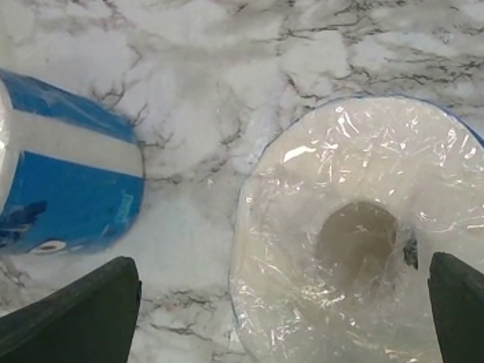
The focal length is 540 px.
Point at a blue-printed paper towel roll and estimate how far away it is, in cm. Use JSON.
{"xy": [7, 164], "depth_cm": 27.1}
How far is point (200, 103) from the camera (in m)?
0.351
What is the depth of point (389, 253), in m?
0.177
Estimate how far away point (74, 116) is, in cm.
31.3
